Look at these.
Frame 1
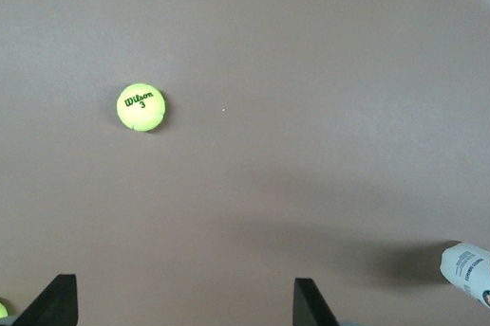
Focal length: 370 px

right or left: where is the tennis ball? left
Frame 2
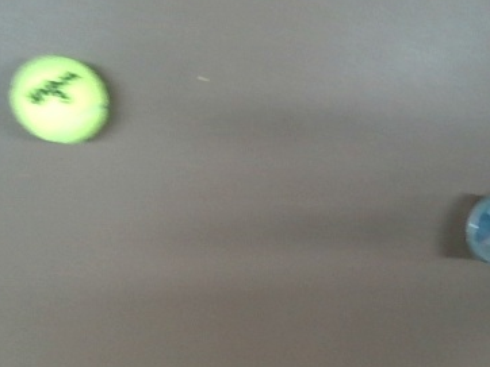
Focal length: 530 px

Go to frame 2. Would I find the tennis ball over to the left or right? left
